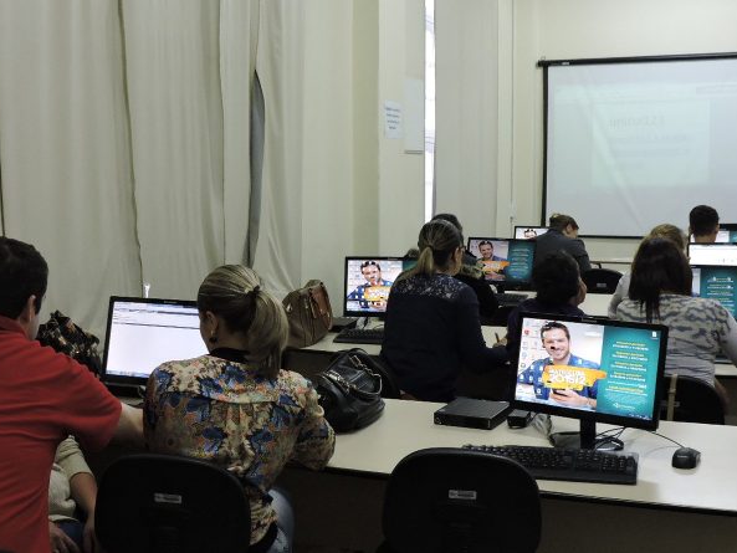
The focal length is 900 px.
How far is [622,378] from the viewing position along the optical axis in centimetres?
250

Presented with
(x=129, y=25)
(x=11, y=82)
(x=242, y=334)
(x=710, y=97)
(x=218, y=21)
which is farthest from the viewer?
(x=710, y=97)

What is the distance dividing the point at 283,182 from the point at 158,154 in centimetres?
105

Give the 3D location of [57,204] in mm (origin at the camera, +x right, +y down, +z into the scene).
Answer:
(-1126, -261, 3289)

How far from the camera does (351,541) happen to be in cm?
299

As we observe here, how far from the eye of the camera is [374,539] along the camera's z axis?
116 inches

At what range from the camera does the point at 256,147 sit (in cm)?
474

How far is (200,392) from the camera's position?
2.15 metres

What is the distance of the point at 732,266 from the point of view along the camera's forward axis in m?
4.26

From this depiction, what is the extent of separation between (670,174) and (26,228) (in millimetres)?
7143

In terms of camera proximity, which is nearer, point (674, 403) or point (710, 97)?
point (674, 403)

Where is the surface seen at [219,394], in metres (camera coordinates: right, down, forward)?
(-0.35, 0.28, 2.16)

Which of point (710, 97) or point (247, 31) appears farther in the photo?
point (710, 97)

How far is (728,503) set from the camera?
221cm

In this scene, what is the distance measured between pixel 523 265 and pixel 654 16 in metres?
3.94

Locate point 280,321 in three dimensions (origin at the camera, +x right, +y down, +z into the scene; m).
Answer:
(-0.22, 0.11, 2.24)

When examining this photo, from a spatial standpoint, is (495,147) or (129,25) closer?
(129,25)

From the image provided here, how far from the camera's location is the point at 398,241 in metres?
6.07

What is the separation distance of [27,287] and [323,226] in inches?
139

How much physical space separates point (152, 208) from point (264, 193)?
1.02m

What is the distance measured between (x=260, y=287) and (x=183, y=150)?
1939 millimetres

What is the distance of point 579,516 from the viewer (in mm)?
2638

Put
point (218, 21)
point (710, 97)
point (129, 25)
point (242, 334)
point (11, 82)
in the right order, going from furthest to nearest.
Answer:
point (710, 97)
point (218, 21)
point (129, 25)
point (11, 82)
point (242, 334)
